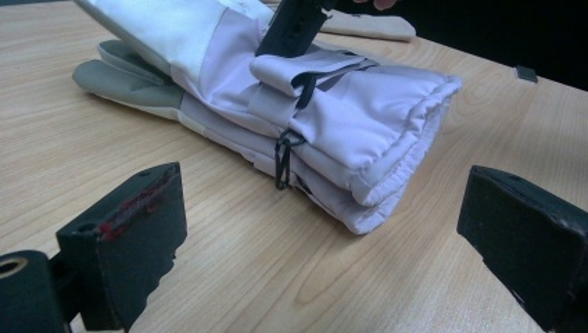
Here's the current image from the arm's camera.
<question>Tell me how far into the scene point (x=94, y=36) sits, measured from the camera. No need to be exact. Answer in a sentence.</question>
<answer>Point (x=94, y=36) sits about 312 mm away.</answer>
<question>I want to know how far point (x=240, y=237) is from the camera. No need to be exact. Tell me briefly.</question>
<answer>Close to 147 mm.</answer>
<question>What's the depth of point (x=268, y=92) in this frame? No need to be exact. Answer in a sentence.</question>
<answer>It's 154 mm away.</answer>
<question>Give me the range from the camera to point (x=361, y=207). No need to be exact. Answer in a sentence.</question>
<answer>It's roughly 146 mm from the lens.</answer>
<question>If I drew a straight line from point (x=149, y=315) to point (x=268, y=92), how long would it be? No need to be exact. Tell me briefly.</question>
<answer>Around 111 mm, point to point.</answer>
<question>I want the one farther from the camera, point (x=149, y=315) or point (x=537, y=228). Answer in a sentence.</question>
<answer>Point (x=149, y=315) sits farther back.</answer>
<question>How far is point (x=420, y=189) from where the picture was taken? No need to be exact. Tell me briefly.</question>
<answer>Close to 189 mm.</answer>
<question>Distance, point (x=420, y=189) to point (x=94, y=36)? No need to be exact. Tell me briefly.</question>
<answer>About 347 mm, straight-line.</answer>
